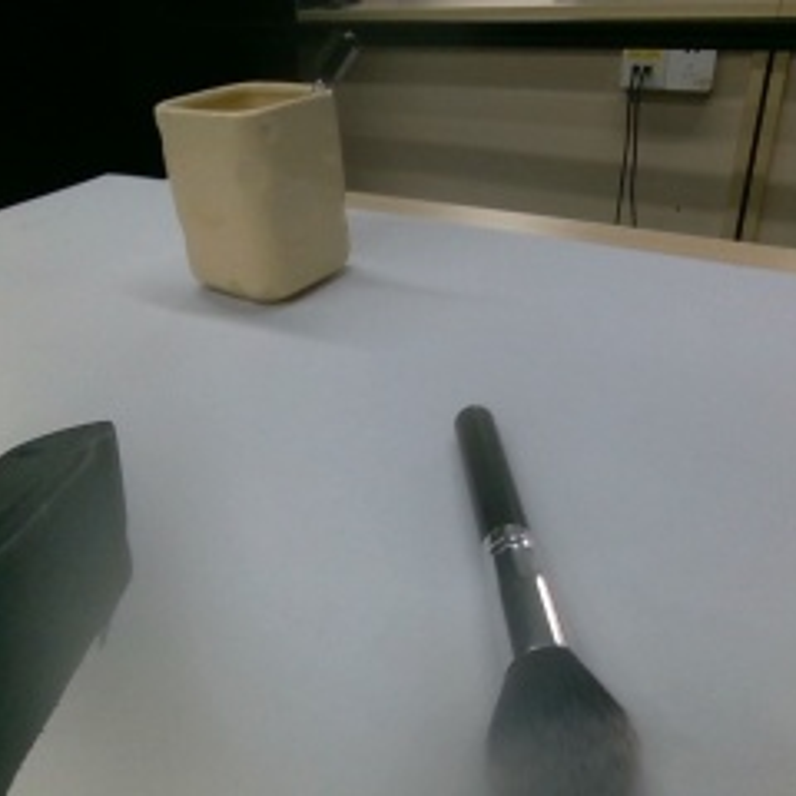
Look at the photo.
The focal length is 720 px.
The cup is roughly 9.7cm across.
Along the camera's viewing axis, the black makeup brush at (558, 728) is 15.9cm out.
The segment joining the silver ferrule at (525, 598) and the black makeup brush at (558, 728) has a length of 4.6cm.
